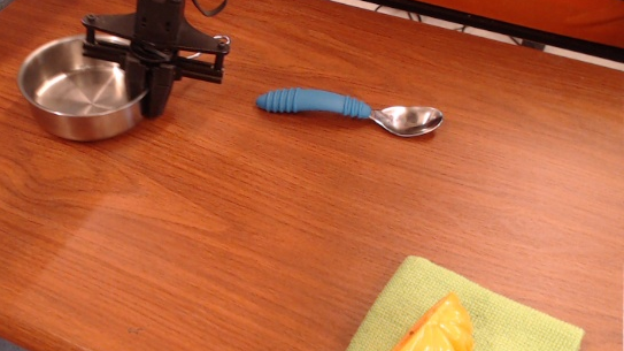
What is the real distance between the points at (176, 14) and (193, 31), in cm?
3.4
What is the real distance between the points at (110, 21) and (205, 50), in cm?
6.8
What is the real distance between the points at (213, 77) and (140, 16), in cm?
6.9
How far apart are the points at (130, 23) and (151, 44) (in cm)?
2.4
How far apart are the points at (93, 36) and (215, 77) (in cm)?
9.1
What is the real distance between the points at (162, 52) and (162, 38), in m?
0.026
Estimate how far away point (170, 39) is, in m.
0.474
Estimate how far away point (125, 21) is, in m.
0.484
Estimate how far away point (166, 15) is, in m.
0.462
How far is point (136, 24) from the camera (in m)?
0.468
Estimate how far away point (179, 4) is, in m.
0.458
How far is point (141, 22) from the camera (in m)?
0.467
